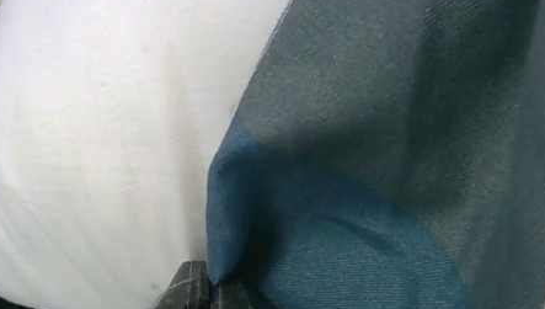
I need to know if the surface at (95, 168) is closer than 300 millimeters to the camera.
yes

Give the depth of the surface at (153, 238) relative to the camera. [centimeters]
16.8 centimeters

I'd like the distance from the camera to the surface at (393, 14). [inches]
4.6 inches

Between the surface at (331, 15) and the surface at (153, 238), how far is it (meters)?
0.090 meters

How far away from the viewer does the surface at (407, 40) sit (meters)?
0.117 meters

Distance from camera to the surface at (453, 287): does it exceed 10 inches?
no

